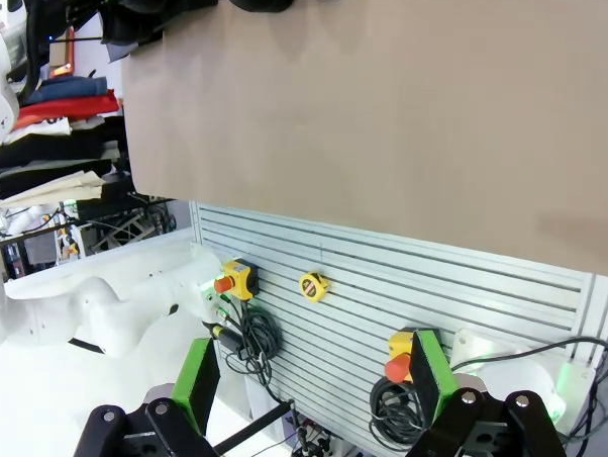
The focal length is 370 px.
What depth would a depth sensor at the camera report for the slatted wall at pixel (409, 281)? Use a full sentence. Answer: The depth of the slatted wall at pixel (409, 281) is 59.3 cm.
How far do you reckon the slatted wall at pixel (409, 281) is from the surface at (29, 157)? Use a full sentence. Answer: The distance of the slatted wall at pixel (409, 281) from the surface at (29, 157) is about 169.6 cm.
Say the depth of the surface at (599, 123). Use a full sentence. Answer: The distance from the camera to the surface at (599, 123) is 23.8 cm.
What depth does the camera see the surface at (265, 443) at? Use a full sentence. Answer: The depth at the surface at (265, 443) is 93.3 cm.
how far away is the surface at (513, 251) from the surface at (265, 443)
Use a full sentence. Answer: A straight line from the surface at (265, 443) to the surface at (513, 251) would be 91.0 cm long.
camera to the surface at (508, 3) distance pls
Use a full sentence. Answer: From the viewpoint of this photo, the surface at (508, 3) is 26.2 cm away.
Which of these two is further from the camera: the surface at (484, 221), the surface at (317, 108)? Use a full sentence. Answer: Of the surface at (484, 221) and the surface at (317, 108), the one farther from the camera is the surface at (317, 108).
